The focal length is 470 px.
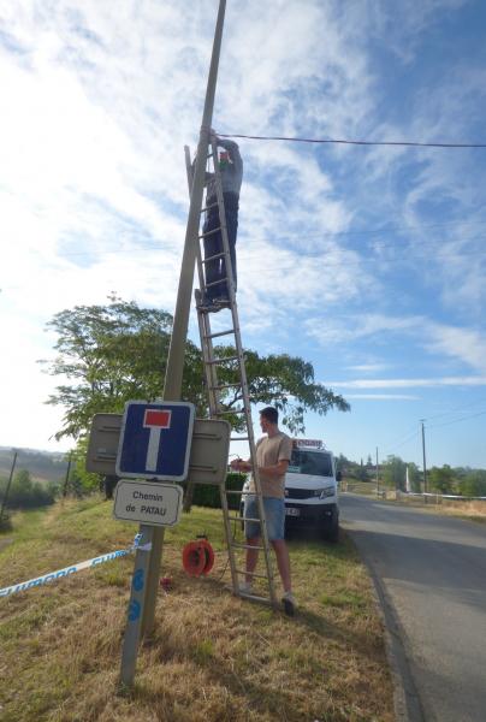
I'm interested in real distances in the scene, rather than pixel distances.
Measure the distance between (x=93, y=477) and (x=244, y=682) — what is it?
68.1ft

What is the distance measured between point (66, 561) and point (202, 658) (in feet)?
11.1

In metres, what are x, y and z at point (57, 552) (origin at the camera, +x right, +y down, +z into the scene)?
(-2.56, 2.64, 6.48)

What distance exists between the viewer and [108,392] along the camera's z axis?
52.7 ft

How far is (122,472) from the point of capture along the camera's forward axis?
9.51ft

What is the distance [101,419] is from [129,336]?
9.90m

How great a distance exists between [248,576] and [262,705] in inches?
84.5

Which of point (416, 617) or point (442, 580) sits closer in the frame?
point (416, 617)

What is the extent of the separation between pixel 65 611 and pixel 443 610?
4072 mm

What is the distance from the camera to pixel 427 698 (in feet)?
10.5

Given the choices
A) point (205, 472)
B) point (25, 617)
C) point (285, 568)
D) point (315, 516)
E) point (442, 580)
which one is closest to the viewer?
point (205, 472)

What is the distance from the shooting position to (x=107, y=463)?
10.1 feet

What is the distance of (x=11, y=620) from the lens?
388cm

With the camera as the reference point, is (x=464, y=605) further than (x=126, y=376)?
No

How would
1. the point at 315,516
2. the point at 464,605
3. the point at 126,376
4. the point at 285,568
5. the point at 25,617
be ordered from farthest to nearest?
the point at 126,376 > the point at 315,516 > the point at 464,605 > the point at 285,568 > the point at 25,617

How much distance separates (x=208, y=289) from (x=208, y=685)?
3458 mm

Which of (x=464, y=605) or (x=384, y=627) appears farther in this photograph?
(x=464, y=605)

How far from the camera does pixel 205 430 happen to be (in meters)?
2.95

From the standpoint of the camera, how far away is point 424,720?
290 centimetres

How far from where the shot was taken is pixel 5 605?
14.1 ft

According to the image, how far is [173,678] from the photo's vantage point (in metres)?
2.95

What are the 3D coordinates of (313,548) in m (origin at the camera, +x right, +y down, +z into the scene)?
(1.26, 3.35, 8.44)

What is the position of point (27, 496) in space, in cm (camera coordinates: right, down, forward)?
(-2159, 1353, 4709)
